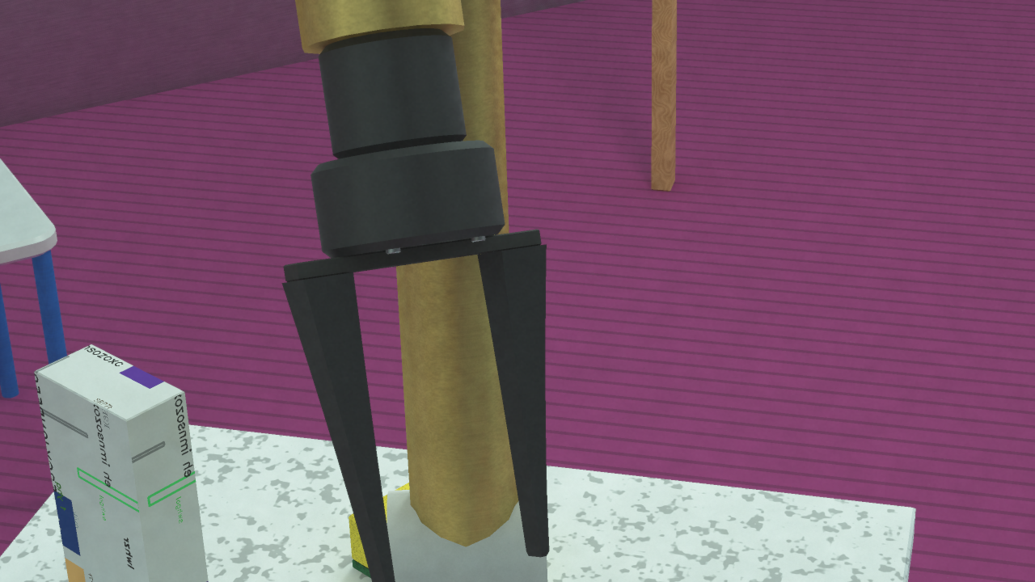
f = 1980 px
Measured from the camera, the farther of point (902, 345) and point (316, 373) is point (902, 345).
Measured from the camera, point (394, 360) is 132.9 in away.
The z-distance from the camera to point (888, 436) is 122.8 in.
